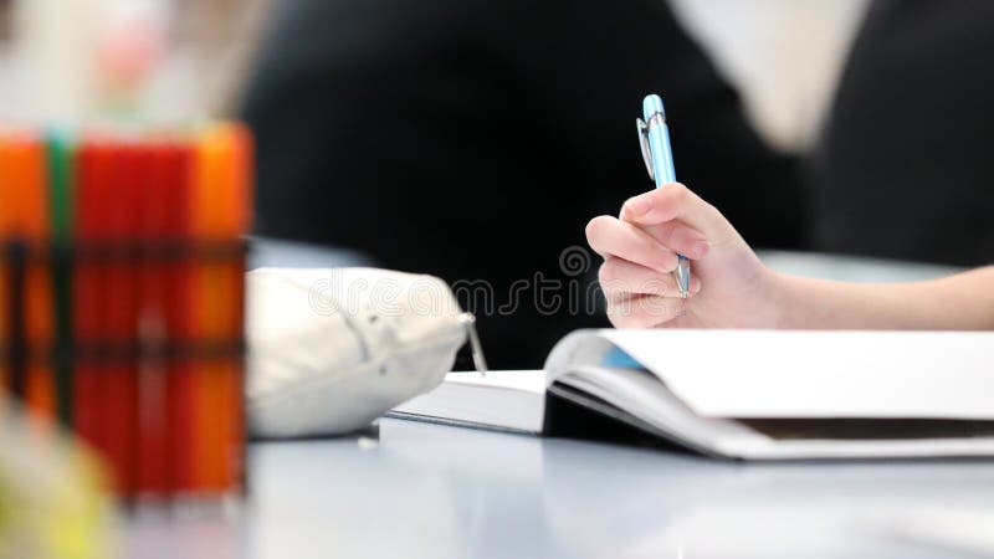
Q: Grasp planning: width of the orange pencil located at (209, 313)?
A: ~0.4 inches
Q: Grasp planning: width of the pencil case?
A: ~3.0 inches
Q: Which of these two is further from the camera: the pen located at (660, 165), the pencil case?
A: The pen
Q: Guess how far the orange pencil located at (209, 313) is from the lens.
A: ~32.5 inches
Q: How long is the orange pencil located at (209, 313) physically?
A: ~5.3 inches
